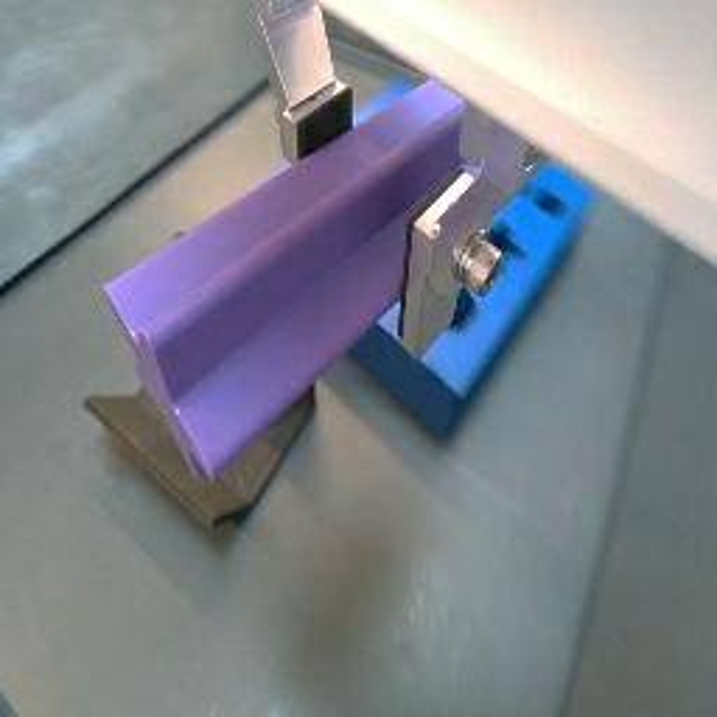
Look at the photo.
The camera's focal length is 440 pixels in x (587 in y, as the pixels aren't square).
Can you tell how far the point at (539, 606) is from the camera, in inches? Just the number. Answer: 11
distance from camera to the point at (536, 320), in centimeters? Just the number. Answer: 38
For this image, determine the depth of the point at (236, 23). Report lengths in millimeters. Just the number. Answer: 554
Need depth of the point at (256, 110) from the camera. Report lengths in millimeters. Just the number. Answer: 544
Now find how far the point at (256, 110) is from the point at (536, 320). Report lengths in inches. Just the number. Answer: 15
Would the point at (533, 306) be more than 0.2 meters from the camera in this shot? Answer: Yes.
